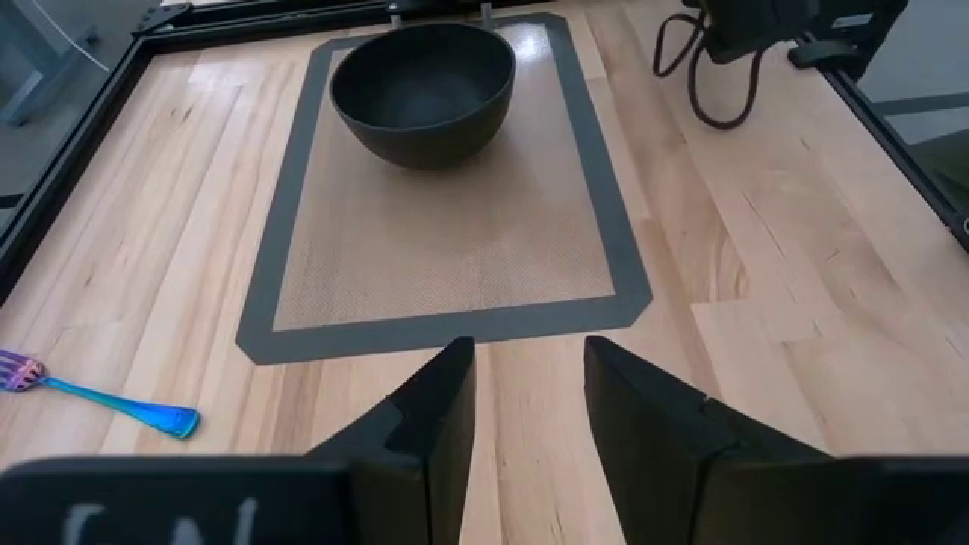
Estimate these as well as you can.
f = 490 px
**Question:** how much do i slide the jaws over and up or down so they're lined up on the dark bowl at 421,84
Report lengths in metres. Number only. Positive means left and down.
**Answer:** (0.074, -0.069)

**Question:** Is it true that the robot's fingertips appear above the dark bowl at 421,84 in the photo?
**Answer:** no

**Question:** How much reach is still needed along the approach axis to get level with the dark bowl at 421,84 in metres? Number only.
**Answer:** 0.389

